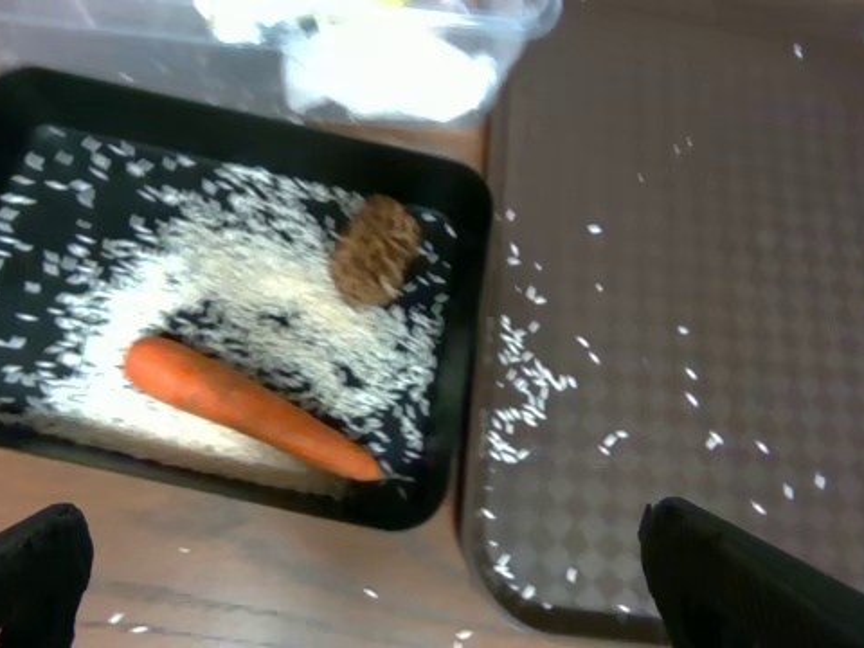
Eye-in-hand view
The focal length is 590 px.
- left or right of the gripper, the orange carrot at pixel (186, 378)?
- Left
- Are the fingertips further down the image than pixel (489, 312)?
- Yes
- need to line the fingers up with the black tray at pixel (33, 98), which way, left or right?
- Left
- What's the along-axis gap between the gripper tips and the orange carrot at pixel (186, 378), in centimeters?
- 16.5 cm
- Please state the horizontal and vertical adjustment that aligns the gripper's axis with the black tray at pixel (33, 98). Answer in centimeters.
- Left 18.3 cm / up 4.4 cm
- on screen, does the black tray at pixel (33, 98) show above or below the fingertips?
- Above
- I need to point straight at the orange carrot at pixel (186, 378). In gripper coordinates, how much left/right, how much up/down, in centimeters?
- Left 8.5 cm / down 7.2 cm
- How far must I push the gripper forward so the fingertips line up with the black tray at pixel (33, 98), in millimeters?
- 268 mm
